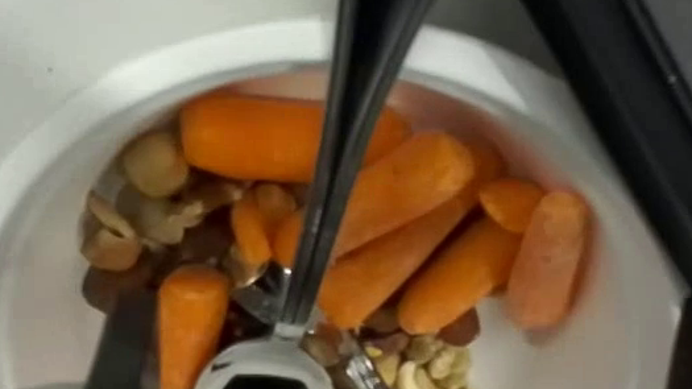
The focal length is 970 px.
[request] Can you tell if the white bowl at 25,292 is closer to the camera than the tray at 628,65? Answer yes or no.
[reply] No
[request] Checking: how far is the spot at 166,9 from my camera right now? (Unit: millimetres)
[reply] 207 millimeters
[request] What distance separates the spot at 166,9 from the tray at 628,65? (Unit: millimetres)
[reply] 97 millimeters
[request] I want to know how far the white bowl at 25,292 is from the spot at 311,278. (Unit: millimetres)
[reply] 60 millimeters
[request] How far into the scene is the spot at 311,278, counting from the camera? (Unit: millimetres)
[reply] 197 millimeters
[request] Okay, the spot at 330,351 versus the spot at 646,247: which one's closer to the camera?
[reply] The spot at 646,247
